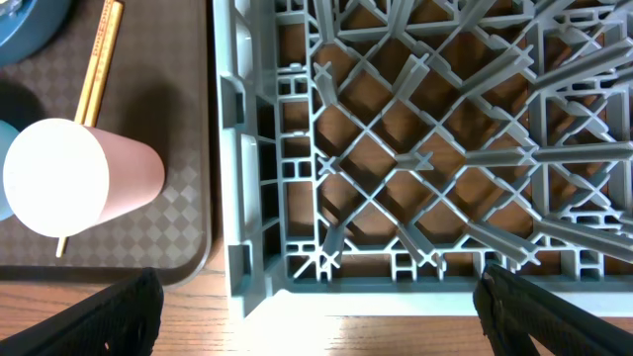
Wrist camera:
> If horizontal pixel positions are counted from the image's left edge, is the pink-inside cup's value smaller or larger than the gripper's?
smaller
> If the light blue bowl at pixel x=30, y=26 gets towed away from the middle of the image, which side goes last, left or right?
right
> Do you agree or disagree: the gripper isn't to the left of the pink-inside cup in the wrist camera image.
agree
